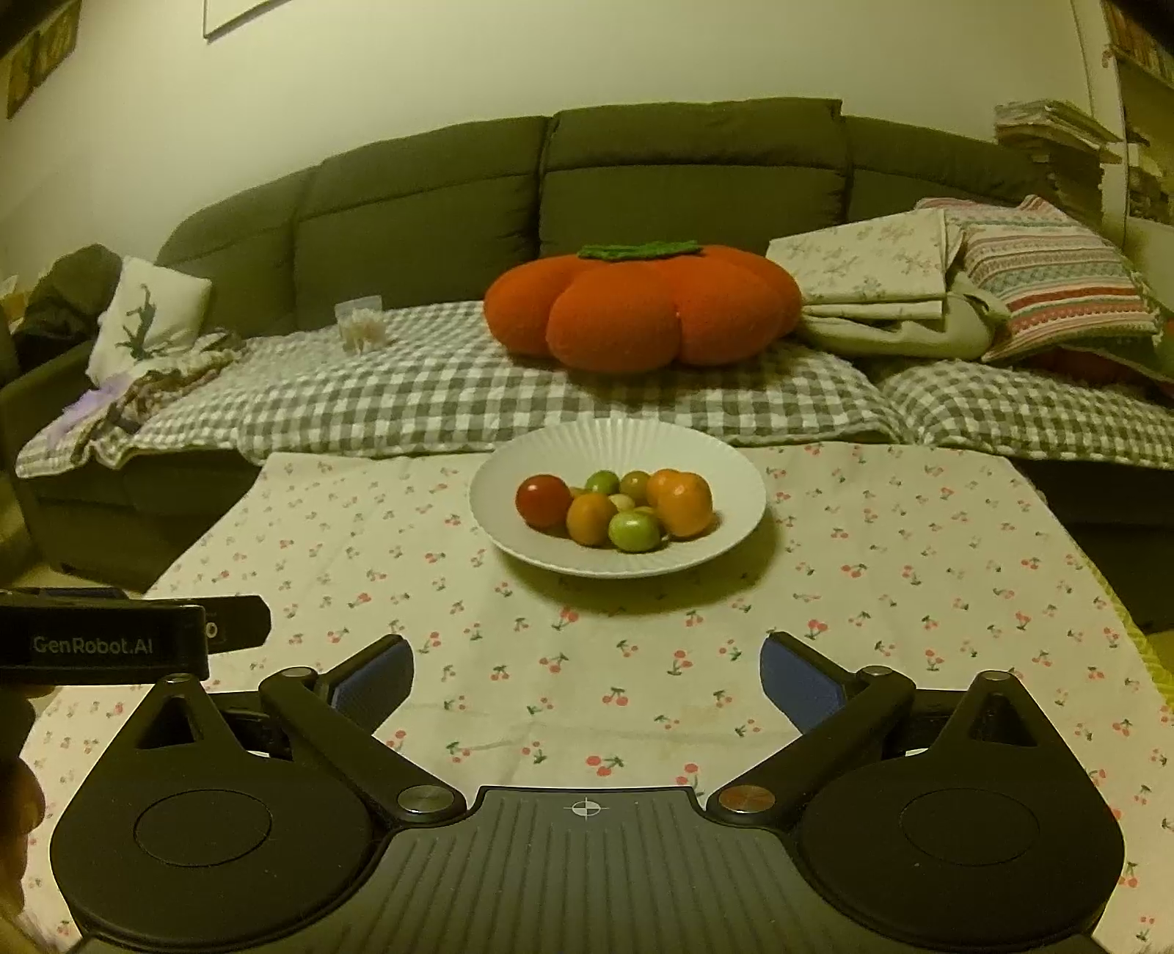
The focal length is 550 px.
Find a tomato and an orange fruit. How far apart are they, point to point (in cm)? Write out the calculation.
Tomato: pixel (544, 498), depth ~ 37.0 cm
Orange fruit: pixel (682, 501), depth ~ 35.2 cm
Difference across the image ~ 9.1 cm
Depth difference = 37.0 - 35.2 = 1.8 cm
Distance = sqrt(difference across the image**2 + depth difference**2) = sqrt(9.1**2 + 1.8**2) = 9.3 cm
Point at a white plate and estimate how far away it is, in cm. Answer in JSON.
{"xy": [577, 448], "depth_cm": 46.0}
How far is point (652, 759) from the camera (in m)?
0.241
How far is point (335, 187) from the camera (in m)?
1.001
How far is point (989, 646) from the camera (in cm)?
26.3
